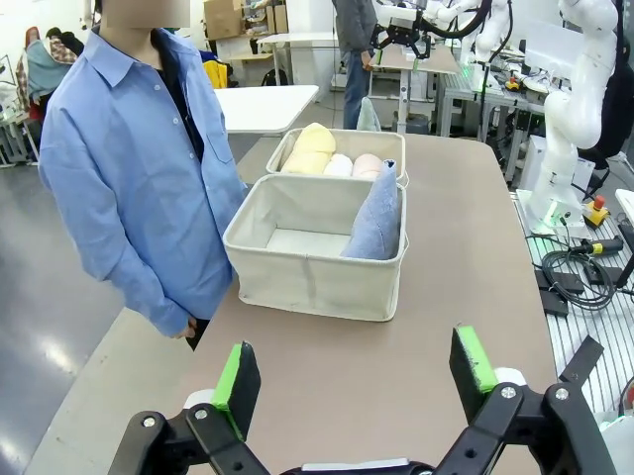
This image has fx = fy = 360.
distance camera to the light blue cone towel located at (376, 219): 583 mm
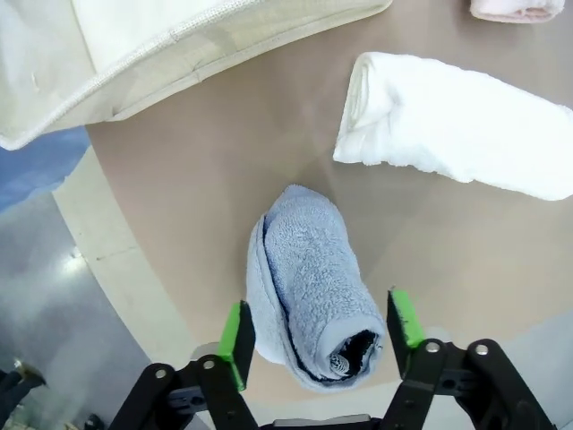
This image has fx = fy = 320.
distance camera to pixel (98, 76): 127 mm
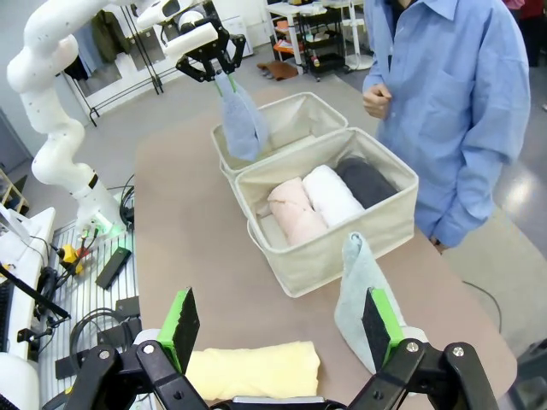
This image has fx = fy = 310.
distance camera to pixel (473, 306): 449 mm
